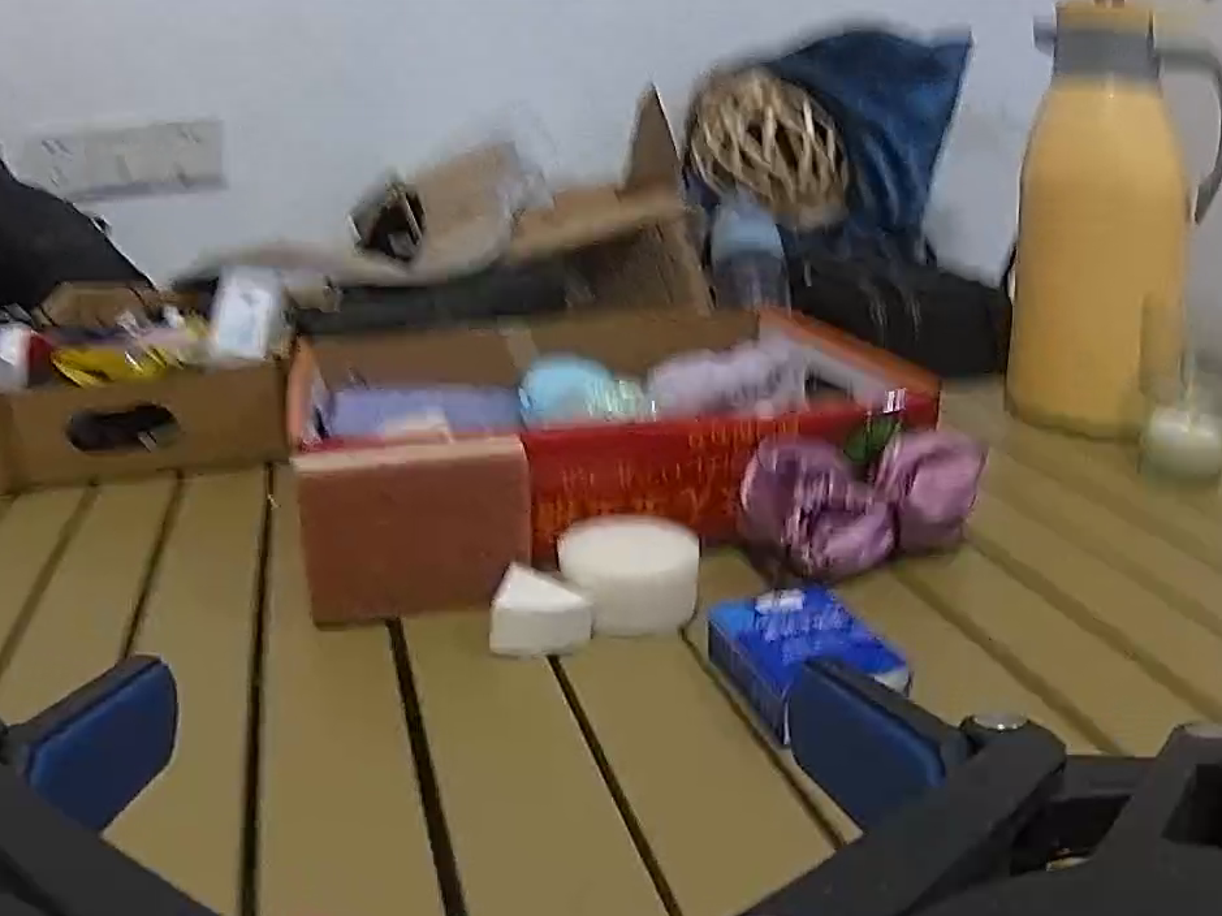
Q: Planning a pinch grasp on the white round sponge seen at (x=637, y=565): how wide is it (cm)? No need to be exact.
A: It's about 6 centimeters across.
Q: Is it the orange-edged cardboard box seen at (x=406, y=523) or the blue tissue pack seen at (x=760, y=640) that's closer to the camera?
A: The blue tissue pack is closer to the camera.
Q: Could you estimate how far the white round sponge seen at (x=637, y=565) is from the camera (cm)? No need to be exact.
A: Approximately 39 centimeters.
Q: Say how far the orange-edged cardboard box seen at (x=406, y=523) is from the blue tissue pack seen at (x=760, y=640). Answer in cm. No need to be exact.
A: ~15 centimeters
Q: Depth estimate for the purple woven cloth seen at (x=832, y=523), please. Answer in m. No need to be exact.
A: It's about 0.42 meters away.
